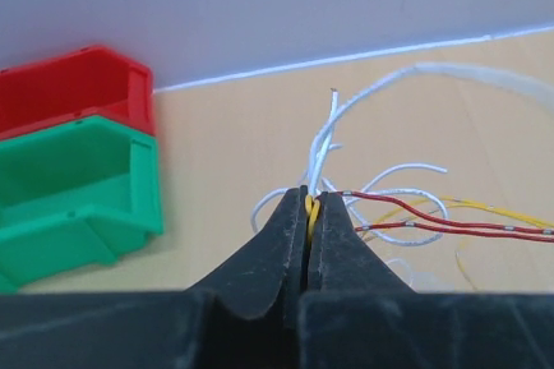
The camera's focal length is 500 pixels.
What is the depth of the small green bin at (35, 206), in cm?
47.5
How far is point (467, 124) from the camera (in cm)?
52.6
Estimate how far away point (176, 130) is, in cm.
56.6
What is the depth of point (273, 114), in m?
0.567
